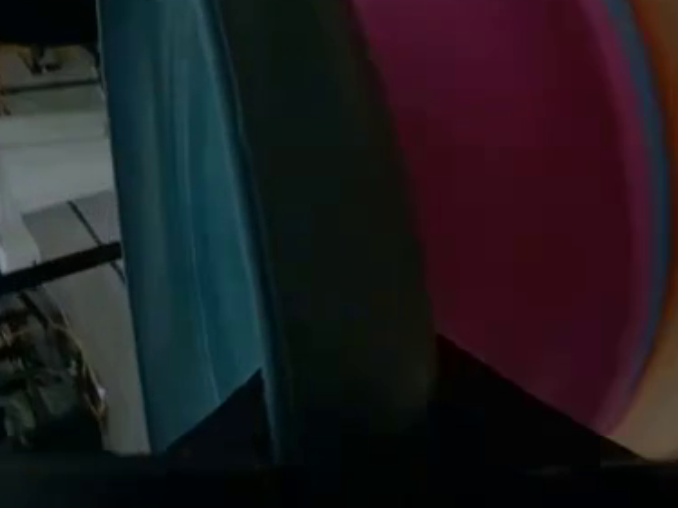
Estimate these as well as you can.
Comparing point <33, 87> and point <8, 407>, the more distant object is point <8, 407>.
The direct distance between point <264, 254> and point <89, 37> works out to 2.22 m.
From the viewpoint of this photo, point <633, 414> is 0.20 m away.
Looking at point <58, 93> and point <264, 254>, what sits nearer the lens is point <264, 254>.
